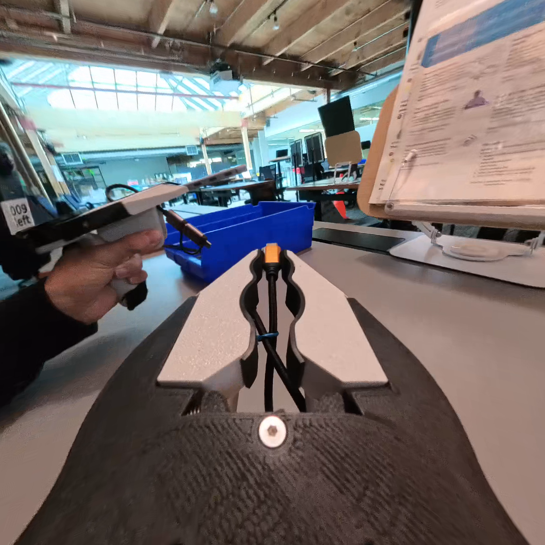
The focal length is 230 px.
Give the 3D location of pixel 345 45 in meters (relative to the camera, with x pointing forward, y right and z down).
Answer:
(4.997, 1.585, -4.966)

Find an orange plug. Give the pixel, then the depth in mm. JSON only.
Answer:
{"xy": [271, 255], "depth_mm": 145}

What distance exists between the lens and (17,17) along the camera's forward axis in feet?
10.53

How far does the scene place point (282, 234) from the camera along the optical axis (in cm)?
47.7

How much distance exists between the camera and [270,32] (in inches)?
184.67

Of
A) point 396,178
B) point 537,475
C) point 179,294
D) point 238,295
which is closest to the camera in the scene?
point 238,295

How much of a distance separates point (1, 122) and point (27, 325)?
17.886ft

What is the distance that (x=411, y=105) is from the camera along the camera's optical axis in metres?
0.37

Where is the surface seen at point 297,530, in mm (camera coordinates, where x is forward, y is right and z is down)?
(38, 4, 42)

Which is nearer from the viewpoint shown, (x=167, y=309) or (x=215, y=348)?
(x=215, y=348)

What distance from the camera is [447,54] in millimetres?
342

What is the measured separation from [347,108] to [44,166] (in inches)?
256.04

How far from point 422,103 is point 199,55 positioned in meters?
6.18

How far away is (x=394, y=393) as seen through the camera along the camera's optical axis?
0.06 m

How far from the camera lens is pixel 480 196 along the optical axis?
28.8 cm

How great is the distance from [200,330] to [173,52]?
6284 millimetres

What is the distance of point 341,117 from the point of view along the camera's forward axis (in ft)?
5.63

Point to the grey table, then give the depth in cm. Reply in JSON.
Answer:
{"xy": [413, 309], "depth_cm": 28.7}

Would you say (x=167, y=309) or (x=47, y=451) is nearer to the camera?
(x=47, y=451)
